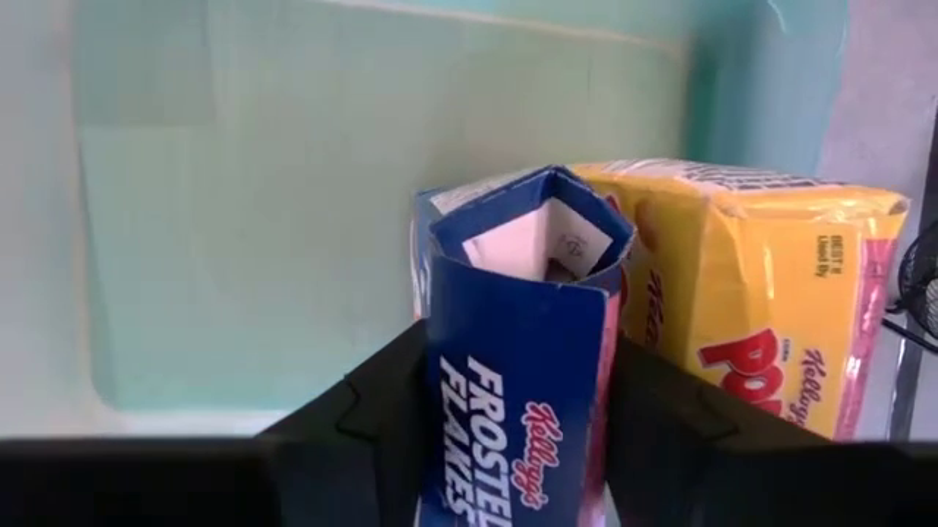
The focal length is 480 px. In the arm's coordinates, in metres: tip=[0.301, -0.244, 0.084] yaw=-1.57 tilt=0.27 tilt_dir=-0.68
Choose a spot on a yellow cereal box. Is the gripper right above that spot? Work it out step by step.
Yellow cereal box: at (762, 286)
Going straight down, the gripper lands at: (512, 341)
Offset right in the image: about 0.035 m
Offset up in the image: about 0.018 m
Image right, in the arm's axes = (cos(yaw), sin(yaw)) = (cos(-1.57), sin(-1.57)) = (0.001, -1.000)
Image up, in the arm's axes = (-sin(yaw), cos(yaw)) = (1.000, 0.001)
Move = offset right * image right + offset up * image up = 0.035 * (0.001, -1.000) + 0.018 * (1.000, 0.001) = (0.018, -0.035) m
Goal = tip + move = (0.301, -0.244) + (0.018, -0.035) = (0.319, -0.279) m
Distance to move = sqrt(0.018^2 + (-0.035)^2) = 0.039 m
Lined up (within 0.02 m)? 0.039 >= 0.02, so no
